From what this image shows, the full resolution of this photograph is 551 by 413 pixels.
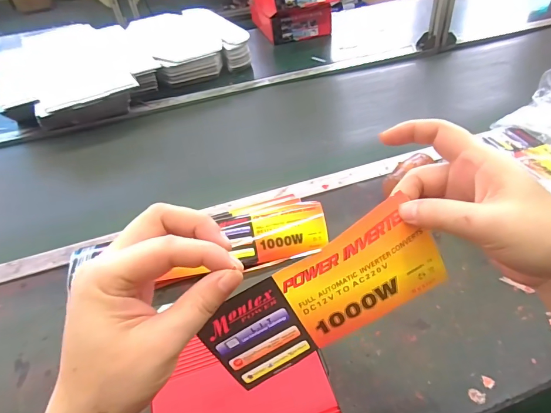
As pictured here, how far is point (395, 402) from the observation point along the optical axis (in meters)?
0.411

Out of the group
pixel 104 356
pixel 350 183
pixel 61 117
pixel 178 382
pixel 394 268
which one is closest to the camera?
pixel 104 356

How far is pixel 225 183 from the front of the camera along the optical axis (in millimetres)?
1010

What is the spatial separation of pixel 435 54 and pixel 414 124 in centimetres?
91.1

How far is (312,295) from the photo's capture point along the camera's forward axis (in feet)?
0.819

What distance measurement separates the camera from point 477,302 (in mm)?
489

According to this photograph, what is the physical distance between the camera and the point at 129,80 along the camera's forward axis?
875 millimetres

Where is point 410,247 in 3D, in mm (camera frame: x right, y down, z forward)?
(92, 28, 253)

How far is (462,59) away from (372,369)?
2.991ft

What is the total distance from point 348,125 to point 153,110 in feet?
1.586

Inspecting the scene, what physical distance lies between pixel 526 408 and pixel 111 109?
134.0 centimetres

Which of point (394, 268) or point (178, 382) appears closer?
point (394, 268)

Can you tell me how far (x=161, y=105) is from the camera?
3.073 feet

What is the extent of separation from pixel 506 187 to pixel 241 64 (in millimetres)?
912

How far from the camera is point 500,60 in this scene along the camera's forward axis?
39.19 inches

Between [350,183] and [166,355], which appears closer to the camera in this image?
[166,355]

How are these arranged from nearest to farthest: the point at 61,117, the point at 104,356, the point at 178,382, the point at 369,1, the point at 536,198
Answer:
1. the point at 104,356
2. the point at 536,198
3. the point at 178,382
4. the point at 61,117
5. the point at 369,1

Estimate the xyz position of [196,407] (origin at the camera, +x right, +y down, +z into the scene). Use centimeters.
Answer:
(-7.8, 20.2, 38.1)

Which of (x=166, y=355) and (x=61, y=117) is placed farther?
(x=61, y=117)

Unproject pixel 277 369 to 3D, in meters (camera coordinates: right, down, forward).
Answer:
(0.002, 0.117, 0.270)

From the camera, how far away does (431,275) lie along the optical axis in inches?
10.38

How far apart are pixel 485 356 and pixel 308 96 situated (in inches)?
28.47

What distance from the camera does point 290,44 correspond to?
1167 millimetres
